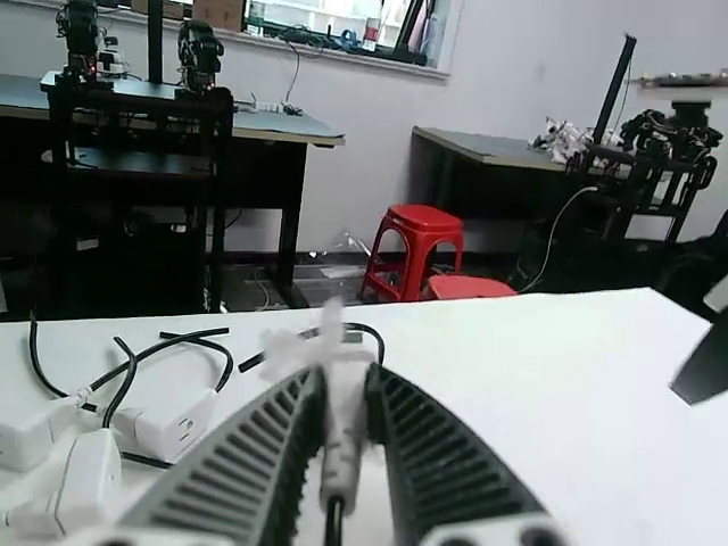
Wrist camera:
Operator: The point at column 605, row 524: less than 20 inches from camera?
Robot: Yes
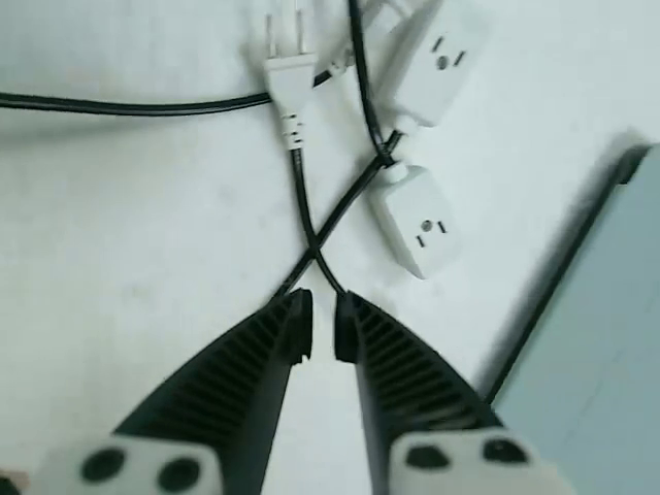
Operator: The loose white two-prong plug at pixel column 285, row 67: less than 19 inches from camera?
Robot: Yes
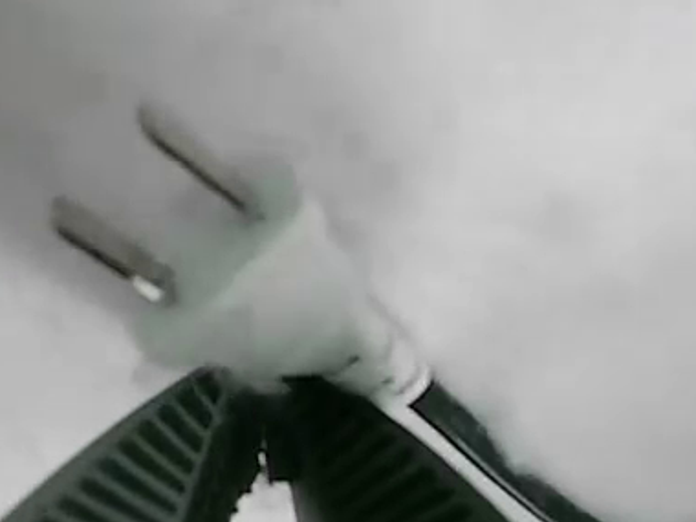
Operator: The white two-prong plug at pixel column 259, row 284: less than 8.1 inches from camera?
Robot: Yes
